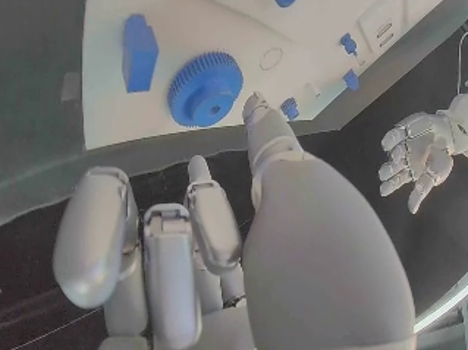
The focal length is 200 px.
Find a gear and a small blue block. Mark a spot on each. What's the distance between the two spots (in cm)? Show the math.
Gear: at (204, 88), depth: about 12.7 cm
Small blue block: at (140, 51), depth: about 6.8 cm
Gap in the image plane: about 1.6 cm
Depth gap = 12.7 - 6.8 = 5.9 cm
Straight-line distance = sqrt(gap in the image plane^2 + depth gap^2) = sqrt(1.6^2 + 5.9^2) = 6.1 cm
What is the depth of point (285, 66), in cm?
18.7
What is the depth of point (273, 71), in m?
0.183
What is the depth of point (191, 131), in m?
0.203
